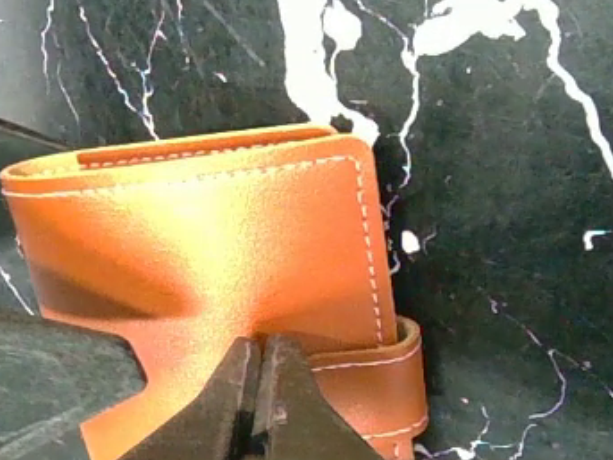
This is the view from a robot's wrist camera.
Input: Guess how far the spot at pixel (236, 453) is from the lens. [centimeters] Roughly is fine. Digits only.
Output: 9
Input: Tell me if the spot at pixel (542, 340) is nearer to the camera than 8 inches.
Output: yes
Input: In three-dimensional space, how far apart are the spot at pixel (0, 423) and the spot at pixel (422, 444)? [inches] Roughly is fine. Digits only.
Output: 4
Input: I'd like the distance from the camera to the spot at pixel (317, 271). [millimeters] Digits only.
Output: 146
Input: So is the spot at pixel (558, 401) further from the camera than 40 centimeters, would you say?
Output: no
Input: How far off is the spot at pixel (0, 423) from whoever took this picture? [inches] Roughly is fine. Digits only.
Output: 5
